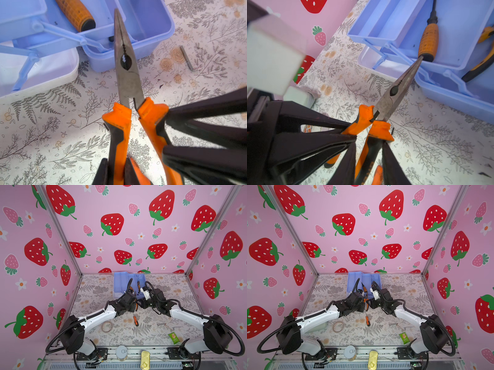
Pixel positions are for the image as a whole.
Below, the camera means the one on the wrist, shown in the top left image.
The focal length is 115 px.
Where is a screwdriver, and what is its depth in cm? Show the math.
Position in the image: (74, 10)
Edges: (65, 15), (82, 3)
Span in the image = √((82 - 65)² + (15 - 3)²) = 21 px
Real span ≈ 2.5 cm
Distance from the camera = focal length · real span / span in the image = 115 · 2.5 / 21 = 13.7 cm
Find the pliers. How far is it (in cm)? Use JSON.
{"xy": [127, 76], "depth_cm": 8.5}
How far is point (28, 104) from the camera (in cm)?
20.5
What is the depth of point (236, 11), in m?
0.32
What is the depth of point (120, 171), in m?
0.08
